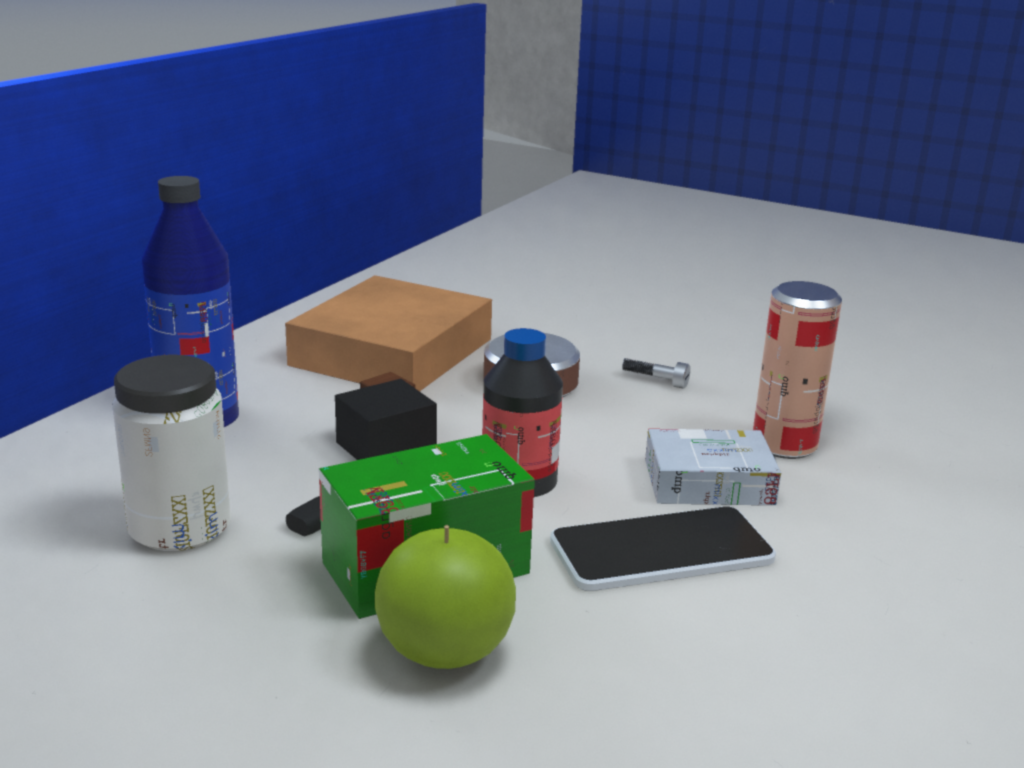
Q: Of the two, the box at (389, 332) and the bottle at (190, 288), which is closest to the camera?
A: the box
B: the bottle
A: B: the bottle
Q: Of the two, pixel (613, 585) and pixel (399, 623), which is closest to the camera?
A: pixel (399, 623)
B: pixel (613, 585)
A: A: pixel (399, 623)
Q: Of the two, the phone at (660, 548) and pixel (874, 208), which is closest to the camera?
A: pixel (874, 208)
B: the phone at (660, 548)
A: B: the phone at (660, 548)
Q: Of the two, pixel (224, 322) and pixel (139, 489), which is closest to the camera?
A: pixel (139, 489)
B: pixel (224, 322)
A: A: pixel (139, 489)
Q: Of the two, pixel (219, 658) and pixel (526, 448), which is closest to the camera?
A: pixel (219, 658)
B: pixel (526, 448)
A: A: pixel (219, 658)
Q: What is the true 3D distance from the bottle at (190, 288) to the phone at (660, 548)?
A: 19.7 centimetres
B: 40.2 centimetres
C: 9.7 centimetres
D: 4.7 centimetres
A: B: 40.2 centimetres
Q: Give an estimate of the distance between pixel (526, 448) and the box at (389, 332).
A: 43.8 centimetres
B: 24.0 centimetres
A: B: 24.0 centimetres
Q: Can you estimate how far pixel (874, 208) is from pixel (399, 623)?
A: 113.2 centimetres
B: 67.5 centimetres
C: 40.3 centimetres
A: A: 113.2 centimetres
